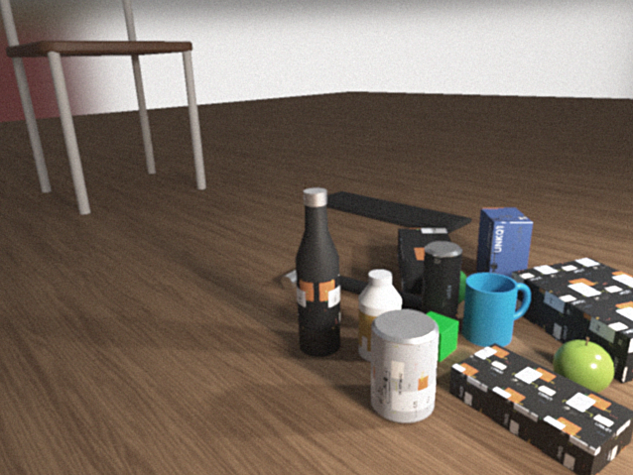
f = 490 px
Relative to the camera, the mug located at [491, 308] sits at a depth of 67.0 cm.
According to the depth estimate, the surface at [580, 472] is 47.3 cm from the camera.
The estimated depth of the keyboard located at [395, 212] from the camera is 125.7 cm.
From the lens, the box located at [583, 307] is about 65.8 cm away.
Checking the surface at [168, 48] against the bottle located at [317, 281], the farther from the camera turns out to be the surface at [168, 48].
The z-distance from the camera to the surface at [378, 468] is 49.2 cm.
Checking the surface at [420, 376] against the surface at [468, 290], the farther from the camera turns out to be the surface at [468, 290].
